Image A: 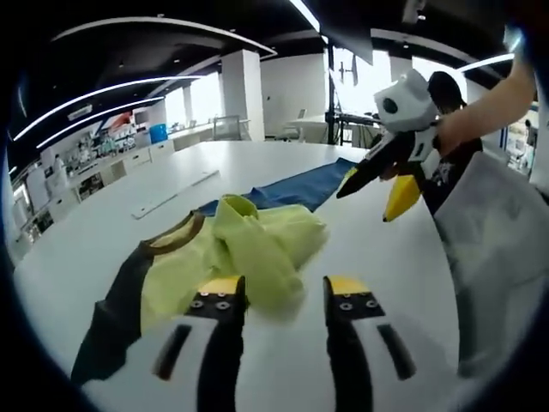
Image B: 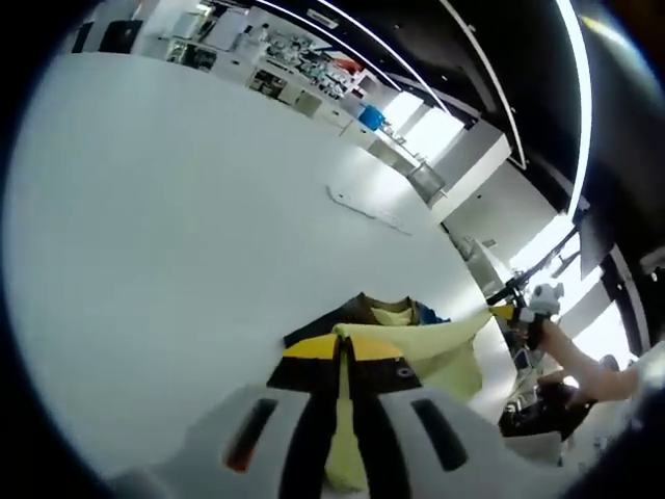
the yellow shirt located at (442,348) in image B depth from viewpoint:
7.6 inches
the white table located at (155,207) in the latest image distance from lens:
6.7 inches
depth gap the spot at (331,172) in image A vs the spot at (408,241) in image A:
9.5 inches
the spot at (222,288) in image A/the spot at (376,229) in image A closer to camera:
the spot at (222,288) in image A
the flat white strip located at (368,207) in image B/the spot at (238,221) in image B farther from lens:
the flat white strip located at (368,207) in image B
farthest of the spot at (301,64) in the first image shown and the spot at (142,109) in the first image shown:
the spot at (142,109) in the first image shown
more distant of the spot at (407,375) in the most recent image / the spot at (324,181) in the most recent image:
the spot at (324,181) in the most recent image
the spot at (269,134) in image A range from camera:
208.5 inches
